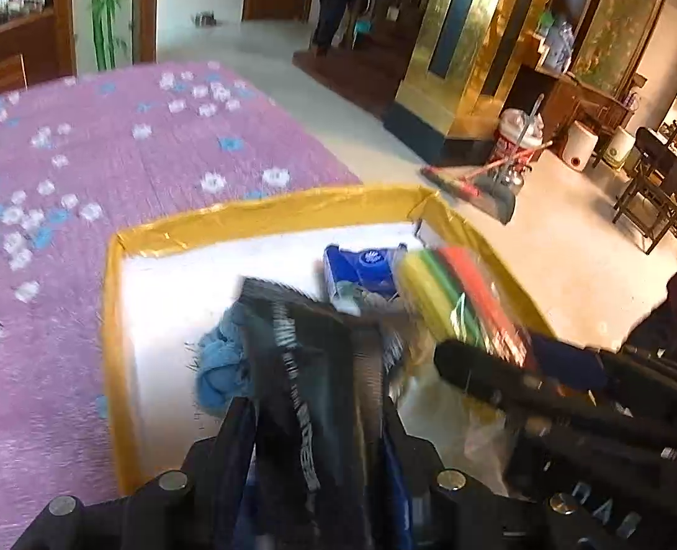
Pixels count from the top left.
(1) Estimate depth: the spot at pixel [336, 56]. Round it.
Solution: The depth is 109 in.
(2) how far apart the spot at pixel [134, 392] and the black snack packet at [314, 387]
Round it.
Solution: That's roughly 5 in.
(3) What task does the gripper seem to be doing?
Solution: Picking or placing items in a box
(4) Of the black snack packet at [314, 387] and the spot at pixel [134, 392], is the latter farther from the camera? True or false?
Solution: True
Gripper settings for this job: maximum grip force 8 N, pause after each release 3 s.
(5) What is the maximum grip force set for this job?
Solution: 8 N
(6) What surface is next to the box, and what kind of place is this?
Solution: A purple flowered cloth is next to the box, in a large indoor room with a pale floor.
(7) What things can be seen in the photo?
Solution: Gripper, black packet, blue cloth, blue packet, colorful wrapped pack, open box, table, broom, dustpan, chair
